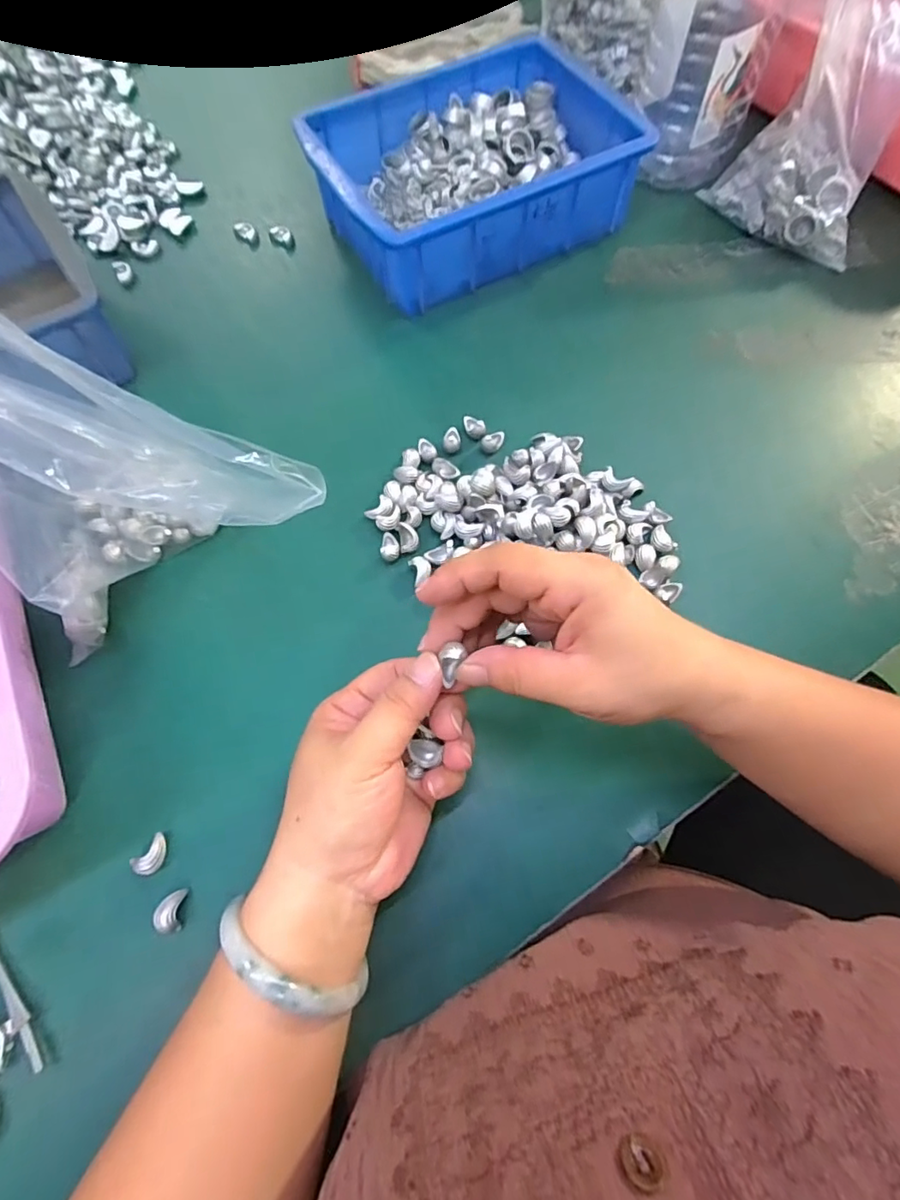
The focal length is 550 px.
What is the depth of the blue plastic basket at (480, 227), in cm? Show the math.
Opposite edges: (331, 225), (637, 110)
Actual size: about 27.4 cm
Size in the image = sqrt((637 - 331)^2 + (225 - 110)^2) = 327 px
Distance = focal length * actual size / size in the image = 550 * 27.4 / 327 = 46.1 cm
